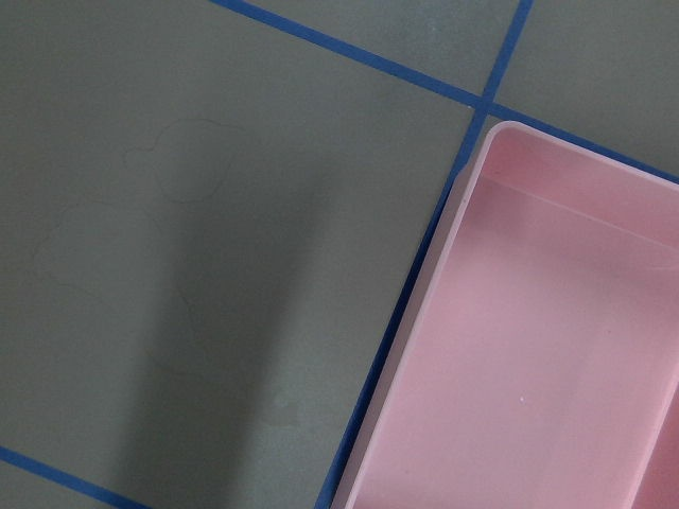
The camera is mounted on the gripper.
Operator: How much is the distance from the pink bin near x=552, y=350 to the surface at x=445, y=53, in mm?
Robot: 248 mm
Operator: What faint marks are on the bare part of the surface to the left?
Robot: Thin, curvy stain outlines
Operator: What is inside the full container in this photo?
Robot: The container is not full; the part of it in view is empty.
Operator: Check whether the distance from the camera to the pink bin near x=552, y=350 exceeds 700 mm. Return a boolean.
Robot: False
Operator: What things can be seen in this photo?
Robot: A pink open container on a gray surface with blue lines.
